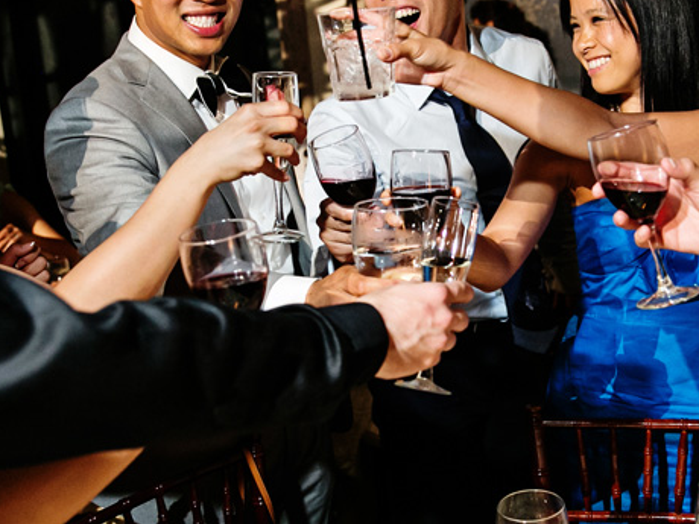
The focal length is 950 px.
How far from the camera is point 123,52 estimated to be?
2744mm

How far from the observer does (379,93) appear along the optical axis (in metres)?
2.09

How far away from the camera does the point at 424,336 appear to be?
126cm

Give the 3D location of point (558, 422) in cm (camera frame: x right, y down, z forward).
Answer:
(44, 34, 200)

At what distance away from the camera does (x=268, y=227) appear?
2672 mm

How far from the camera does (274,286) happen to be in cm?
219

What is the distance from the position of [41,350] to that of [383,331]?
0.44 meters

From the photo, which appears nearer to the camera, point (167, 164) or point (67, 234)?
point (167, 164)

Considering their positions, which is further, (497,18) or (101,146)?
(497,18)

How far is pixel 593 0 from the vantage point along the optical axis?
7.99ft

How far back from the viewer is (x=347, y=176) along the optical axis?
1.86 meters

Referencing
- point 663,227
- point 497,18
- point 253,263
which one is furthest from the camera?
point 497,18

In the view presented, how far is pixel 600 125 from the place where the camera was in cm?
217

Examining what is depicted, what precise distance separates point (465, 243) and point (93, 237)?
4.08 feet

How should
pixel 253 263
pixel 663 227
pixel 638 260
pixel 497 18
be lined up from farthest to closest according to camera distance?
pixel 497 18 > pixel 638 260 > pixel 663 227 > pixel 253 263

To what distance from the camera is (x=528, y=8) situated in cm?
443

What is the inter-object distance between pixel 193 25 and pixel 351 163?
1102 millimetres

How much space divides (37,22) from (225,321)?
529 centimetres

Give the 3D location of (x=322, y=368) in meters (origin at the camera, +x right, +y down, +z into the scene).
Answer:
(-0.03, 0.12, 1.12)

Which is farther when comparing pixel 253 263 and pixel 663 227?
pixel 663 227

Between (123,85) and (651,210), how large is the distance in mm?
1554

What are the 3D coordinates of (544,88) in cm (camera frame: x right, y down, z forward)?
(44, -39, 211)

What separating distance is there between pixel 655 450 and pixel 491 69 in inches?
42.8
